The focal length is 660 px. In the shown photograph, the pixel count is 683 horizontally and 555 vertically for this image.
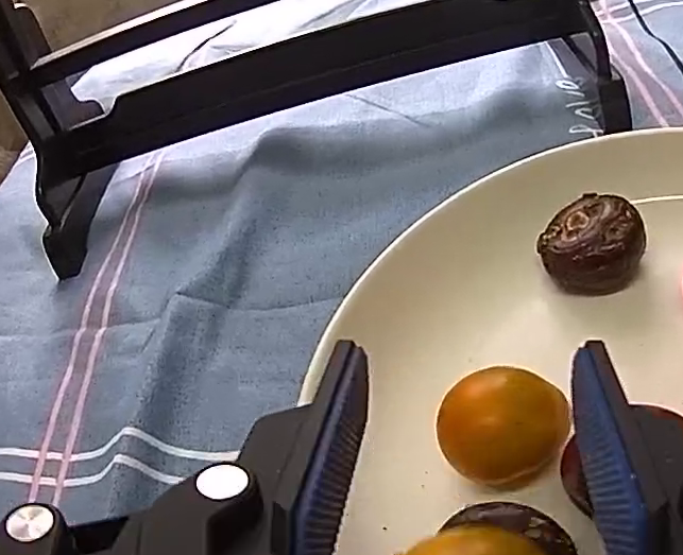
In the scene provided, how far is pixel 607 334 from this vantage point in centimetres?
22.6

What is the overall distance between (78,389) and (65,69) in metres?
0.198

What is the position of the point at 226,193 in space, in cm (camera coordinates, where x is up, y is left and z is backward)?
(4.8, 6.8, -37.9)

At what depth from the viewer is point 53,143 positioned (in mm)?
397

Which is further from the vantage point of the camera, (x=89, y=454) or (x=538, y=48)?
(x=538, y=48)

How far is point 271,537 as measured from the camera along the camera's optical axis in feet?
0.261

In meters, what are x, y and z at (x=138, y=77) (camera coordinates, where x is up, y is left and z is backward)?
(0.171, 0.187, -0.547)

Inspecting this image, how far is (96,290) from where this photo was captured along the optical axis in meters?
0.353

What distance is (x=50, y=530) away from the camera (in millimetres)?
75

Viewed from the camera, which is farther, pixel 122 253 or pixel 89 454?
pixel 122 253

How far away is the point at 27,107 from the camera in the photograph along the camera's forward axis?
14.63 inches

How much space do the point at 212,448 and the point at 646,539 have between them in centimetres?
20.9

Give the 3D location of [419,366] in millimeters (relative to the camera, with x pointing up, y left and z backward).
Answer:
(-33, -28, -236)

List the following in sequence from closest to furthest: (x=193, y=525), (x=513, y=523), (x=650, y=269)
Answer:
(x=193, y=525)
(x=513, y=523)
(x=650, y=269)

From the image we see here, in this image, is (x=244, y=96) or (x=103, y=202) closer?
(x=244, y=96)

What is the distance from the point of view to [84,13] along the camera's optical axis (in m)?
1.061

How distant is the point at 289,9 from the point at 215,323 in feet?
1.197

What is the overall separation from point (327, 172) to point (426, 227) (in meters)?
0.124

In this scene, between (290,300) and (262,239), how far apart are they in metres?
0.049

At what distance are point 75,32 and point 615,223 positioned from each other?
1127mm

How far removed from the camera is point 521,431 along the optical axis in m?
0.180

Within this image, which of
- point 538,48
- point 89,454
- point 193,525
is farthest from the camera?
point 538,48

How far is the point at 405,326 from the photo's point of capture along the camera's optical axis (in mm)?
242
